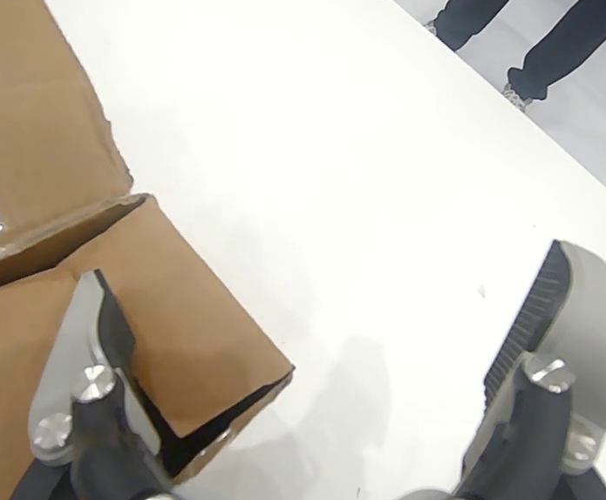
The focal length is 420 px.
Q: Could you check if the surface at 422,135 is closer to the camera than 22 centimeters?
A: no
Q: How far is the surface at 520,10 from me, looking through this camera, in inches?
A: 76.8 inches, roughly.
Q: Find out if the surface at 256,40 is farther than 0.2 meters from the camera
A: yes
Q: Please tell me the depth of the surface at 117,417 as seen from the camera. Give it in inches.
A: About 3.0 inches.
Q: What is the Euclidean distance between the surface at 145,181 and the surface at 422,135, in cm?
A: It's about 20.5 centimeters.
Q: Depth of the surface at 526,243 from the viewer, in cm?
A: It's 29.2 centimeters away.
